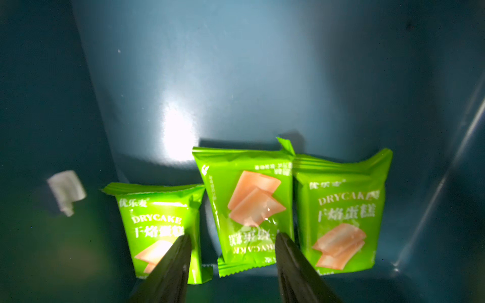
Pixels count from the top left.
finger alignment to the teal drawer located at column 236, row 65 ... 0 cm to the left, 8 cm up
forward reach from the gripper tips to the teal drawer located at column 236, row 65 ... 3 cm
